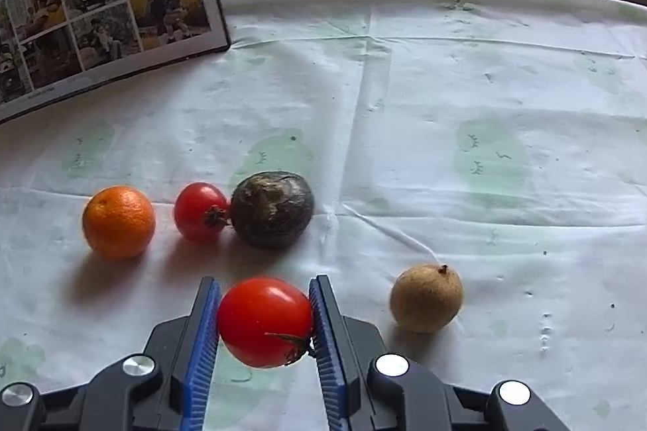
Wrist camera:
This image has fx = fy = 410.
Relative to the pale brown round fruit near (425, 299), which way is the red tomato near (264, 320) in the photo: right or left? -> left
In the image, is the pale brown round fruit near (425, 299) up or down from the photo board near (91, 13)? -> down
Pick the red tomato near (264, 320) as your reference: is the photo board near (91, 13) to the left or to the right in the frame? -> left
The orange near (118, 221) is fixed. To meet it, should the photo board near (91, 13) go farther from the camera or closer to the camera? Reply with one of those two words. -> closer
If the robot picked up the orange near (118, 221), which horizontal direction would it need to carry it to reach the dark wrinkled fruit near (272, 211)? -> right
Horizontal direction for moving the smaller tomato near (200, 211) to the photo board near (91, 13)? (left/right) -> left
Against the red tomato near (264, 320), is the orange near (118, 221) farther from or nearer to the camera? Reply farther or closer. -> farther
